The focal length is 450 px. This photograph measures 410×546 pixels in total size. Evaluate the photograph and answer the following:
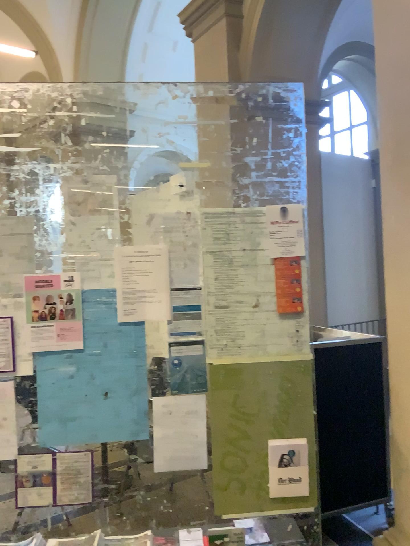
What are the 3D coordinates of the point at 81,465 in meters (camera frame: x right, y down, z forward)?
(-0.48, 0.77, 1.77)

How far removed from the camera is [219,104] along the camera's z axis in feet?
6.08

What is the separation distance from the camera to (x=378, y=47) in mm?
2264

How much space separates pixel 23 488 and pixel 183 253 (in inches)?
43.1

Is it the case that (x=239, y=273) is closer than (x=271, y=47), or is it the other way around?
(x=239, y=273)

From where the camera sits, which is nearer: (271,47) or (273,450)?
(273,450)

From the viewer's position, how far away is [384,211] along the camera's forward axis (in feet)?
7.50

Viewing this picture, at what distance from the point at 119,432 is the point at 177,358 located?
1.19 ft

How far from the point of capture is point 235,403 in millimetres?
1829

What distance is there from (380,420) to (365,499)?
0.48 meters

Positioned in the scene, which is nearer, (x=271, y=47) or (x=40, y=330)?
(x=40, y=330)

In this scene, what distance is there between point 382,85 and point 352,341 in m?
1.46

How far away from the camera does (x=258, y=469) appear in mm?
1831

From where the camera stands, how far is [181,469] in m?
1.81

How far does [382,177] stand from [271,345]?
108 cm

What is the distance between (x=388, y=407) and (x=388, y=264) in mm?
731

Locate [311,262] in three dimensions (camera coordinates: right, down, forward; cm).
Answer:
(106, -5, 448)

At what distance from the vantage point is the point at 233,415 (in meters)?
1.83

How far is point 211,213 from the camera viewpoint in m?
1.83

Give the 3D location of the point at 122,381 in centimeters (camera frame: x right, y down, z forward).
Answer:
(-33, 45, 179)

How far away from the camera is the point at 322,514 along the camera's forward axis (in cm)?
269
